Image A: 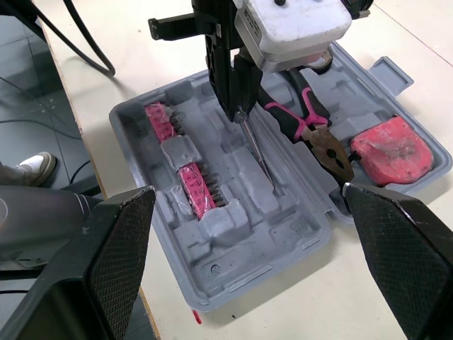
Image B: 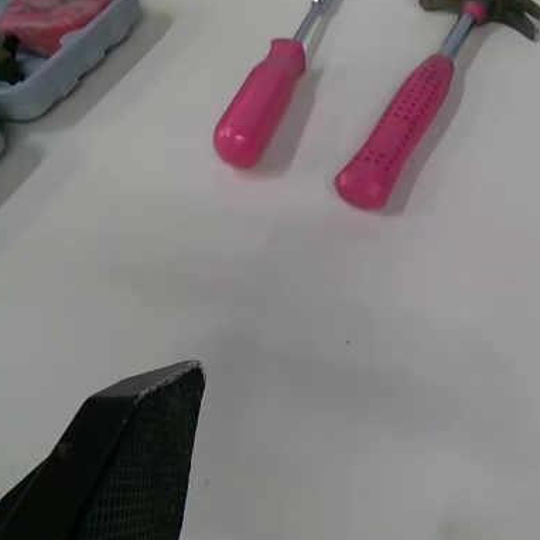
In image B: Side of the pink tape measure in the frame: left.
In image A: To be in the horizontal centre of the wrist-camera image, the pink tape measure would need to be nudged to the left.
